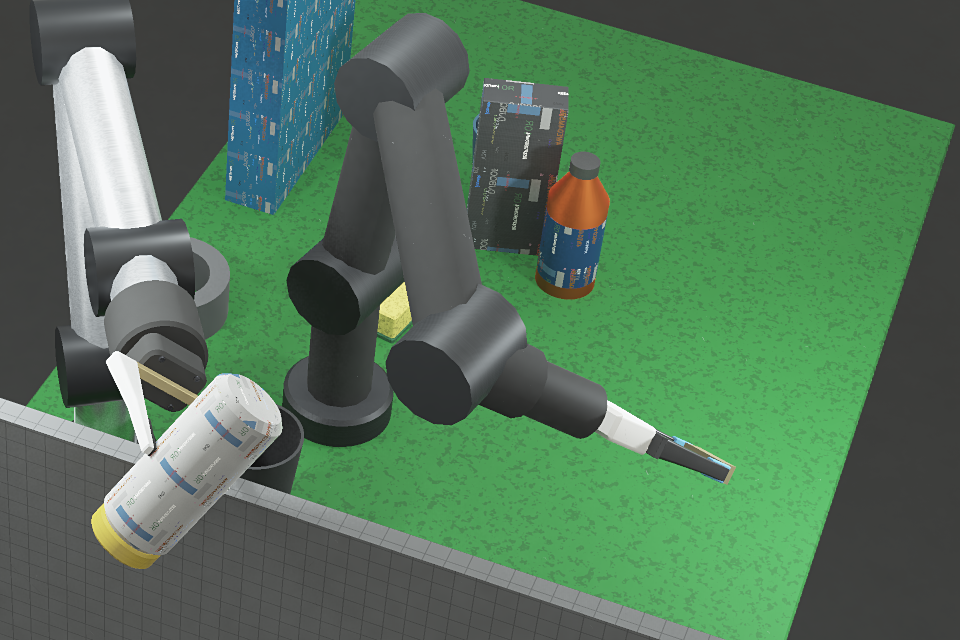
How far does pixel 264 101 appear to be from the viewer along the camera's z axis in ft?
7.62

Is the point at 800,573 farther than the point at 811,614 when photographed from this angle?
No

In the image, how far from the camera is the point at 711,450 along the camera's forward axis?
221.5cm

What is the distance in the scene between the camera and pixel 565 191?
7.519ft

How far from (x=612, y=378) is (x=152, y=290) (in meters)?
0.64

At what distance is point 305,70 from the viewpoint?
2365 millimetres

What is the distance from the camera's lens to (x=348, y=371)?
212.4cm

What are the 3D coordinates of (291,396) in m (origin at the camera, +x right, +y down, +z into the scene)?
(-0.178, 0.072, 2.157)

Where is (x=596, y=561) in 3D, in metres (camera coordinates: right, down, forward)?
(0.106, 0.221, 2.088)

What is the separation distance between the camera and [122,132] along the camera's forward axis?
1.87 metres

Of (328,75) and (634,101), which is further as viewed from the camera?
(634,101)

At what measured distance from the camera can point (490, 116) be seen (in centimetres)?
229.3

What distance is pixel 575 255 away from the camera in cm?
232.3

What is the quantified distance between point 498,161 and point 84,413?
53.8cm

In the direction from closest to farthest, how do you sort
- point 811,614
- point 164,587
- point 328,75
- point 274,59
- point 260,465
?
point 164,587
point 260,465
point 274,59
point 328,75
point 811,614

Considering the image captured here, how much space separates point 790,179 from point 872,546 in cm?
84.5

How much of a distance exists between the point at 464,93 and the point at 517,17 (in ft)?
0.58
